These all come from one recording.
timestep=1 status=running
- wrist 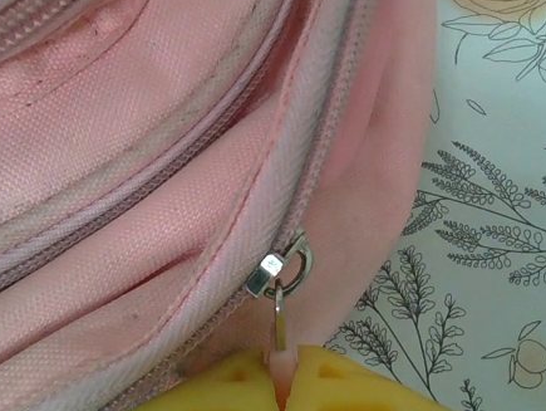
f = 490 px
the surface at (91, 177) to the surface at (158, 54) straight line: 2.8 cm.
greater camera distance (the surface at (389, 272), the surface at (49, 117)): The surface at (389, 272).
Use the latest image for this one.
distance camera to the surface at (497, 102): 15.4 cm.
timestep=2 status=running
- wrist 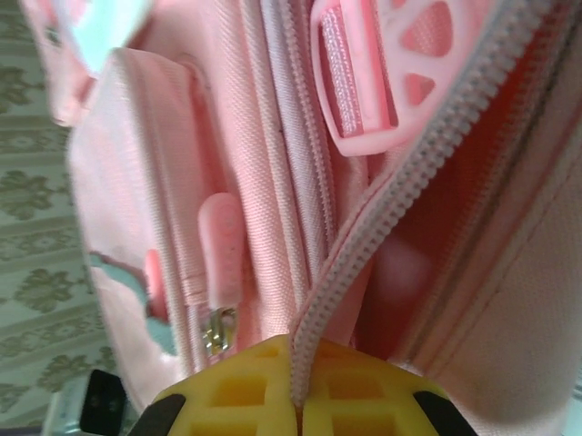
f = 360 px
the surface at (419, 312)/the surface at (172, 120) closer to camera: The surface at (419, 312).
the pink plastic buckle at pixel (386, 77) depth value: 6.7 cm.
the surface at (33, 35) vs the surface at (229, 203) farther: The surface at (33, 35).
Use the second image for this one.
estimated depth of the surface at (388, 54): 6.5 cm.
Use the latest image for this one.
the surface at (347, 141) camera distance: 7.7 cm.
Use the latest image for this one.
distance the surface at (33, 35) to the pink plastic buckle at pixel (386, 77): 57.0 cm.
